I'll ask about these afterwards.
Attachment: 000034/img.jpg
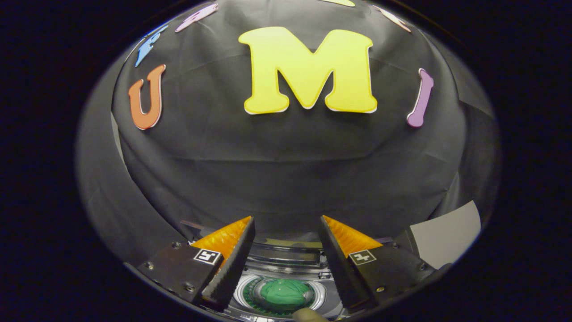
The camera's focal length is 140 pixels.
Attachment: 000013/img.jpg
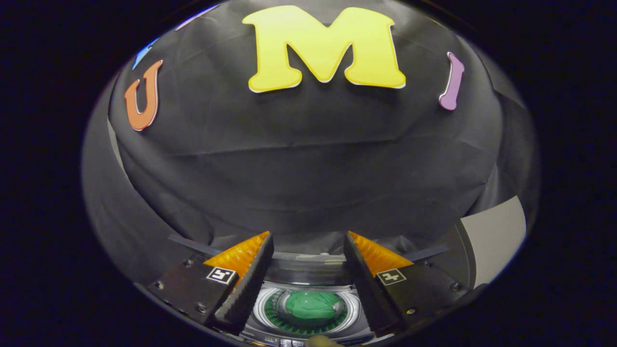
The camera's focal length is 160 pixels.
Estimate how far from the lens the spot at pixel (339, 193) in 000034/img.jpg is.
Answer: roughly 51.8 cm
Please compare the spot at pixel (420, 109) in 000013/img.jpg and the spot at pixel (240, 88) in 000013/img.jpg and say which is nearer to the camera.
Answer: the spot at pixel (240, 88) in 000013/img.jpg
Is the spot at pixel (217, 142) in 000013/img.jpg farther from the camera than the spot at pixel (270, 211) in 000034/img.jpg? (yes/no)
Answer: no
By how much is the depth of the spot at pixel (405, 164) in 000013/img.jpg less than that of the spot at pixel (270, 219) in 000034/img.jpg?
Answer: 16.1 cm
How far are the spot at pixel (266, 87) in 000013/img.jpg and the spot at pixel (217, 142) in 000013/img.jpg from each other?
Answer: roughly 21.5 cm
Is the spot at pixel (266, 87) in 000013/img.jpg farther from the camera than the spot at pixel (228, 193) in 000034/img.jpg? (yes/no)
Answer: no
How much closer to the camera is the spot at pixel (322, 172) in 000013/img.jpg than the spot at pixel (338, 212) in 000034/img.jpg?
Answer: 13.4 cm
